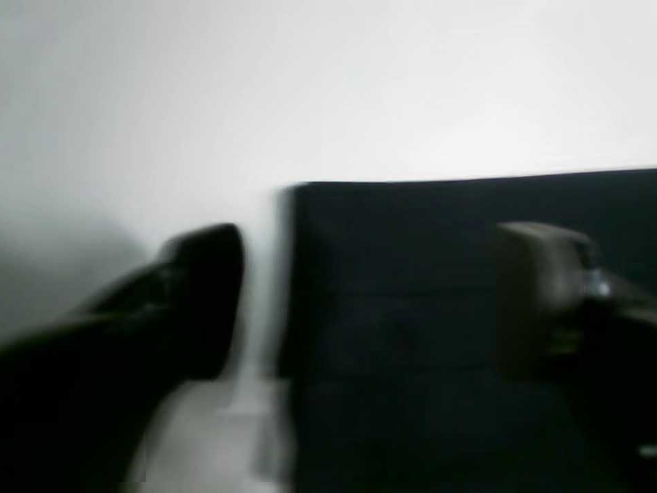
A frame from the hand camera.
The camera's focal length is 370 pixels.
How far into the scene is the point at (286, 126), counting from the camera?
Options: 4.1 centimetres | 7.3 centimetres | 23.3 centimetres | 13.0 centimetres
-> 23.3 centimetres
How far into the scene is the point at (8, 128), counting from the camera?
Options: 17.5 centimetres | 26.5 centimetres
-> 26.5 centimetres
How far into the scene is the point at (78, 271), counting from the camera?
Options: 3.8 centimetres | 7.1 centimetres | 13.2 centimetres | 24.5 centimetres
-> 24.5 centimetres
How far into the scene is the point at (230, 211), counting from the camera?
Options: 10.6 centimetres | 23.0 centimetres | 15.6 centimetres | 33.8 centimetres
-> 23.0 centimetres
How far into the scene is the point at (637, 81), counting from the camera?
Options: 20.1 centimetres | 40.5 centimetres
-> 20.1 centimetres
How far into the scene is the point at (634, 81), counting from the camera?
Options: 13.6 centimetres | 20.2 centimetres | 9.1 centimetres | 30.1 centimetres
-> 20.2 centimetres
